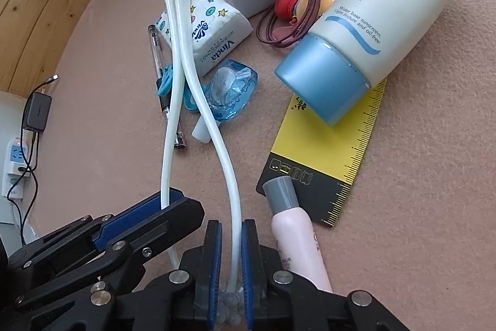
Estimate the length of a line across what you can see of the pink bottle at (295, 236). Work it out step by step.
Actual size ≈ 1.9 cm
Edges: (276, 243), (314, 231)
Size in the image = √((314 - 276)² + (243 - 231)²) = 40 px
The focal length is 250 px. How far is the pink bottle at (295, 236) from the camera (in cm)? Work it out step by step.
Depth = focal length × actual size / size in the image = 250 × 1.9 / 40 = 11.9 cm
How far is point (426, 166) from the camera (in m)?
0.10
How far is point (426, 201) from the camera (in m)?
0.10
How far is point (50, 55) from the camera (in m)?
0.38
